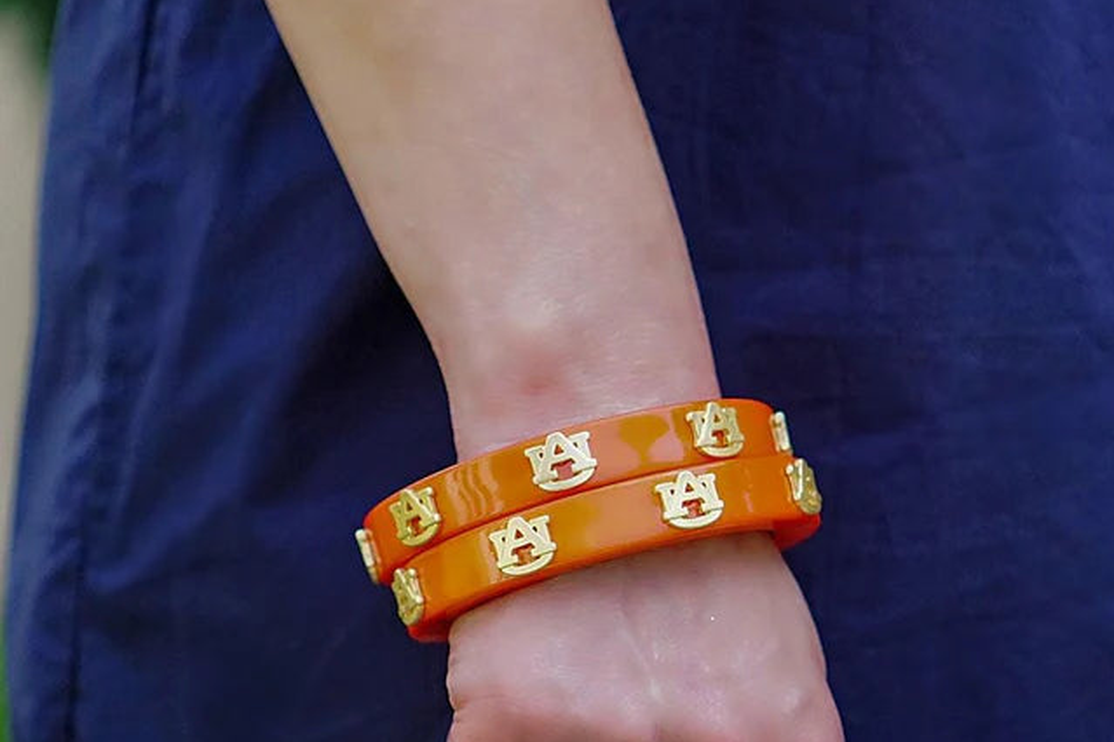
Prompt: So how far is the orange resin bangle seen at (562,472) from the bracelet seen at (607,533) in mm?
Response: 14

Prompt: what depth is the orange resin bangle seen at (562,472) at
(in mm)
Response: 509

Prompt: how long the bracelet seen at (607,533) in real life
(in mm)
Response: 75

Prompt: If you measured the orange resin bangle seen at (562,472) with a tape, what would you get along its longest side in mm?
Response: 76

